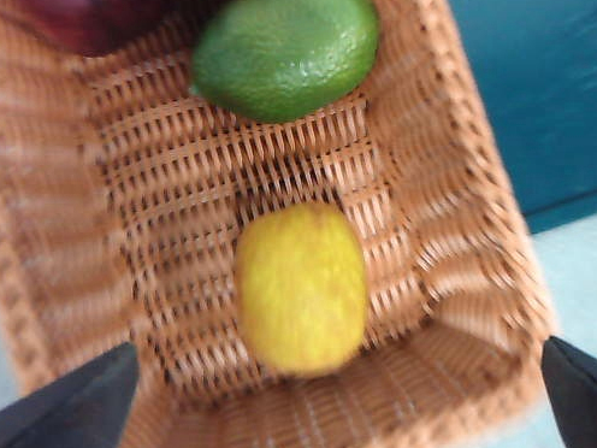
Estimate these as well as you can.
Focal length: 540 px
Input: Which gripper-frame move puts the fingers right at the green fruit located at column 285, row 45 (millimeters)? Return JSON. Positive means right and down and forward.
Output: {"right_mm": -23, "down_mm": -61, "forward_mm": 120}
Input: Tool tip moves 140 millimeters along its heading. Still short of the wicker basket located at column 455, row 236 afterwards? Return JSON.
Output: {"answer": false}
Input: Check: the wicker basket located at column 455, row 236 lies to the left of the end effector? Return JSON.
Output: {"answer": false}
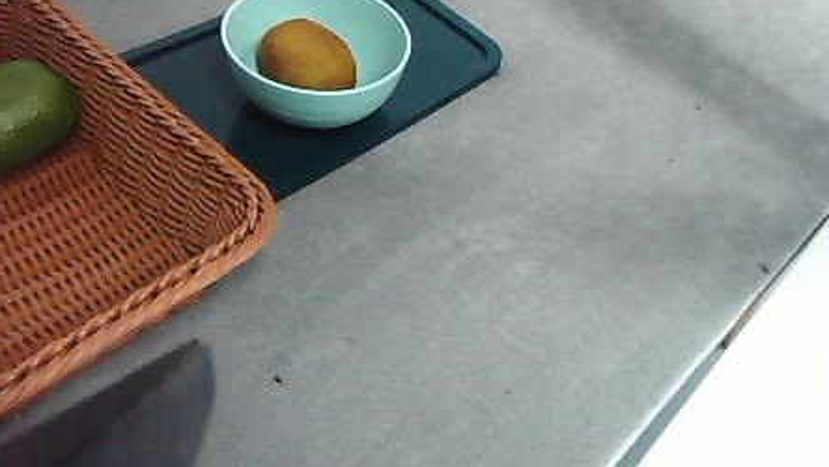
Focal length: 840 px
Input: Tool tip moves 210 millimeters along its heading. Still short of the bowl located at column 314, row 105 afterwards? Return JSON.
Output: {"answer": true}
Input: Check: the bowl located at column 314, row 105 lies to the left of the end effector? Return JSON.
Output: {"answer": true}
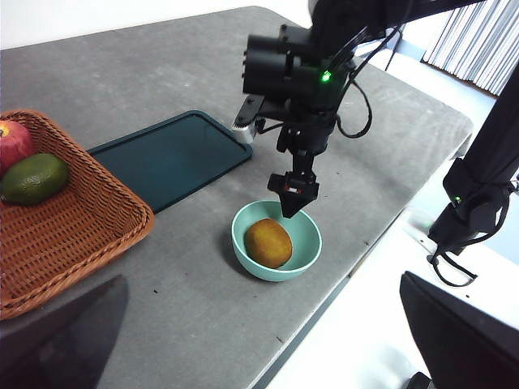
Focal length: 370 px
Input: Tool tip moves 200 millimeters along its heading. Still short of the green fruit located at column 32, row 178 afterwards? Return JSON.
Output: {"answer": true}
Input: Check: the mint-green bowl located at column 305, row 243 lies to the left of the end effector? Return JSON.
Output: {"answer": false}
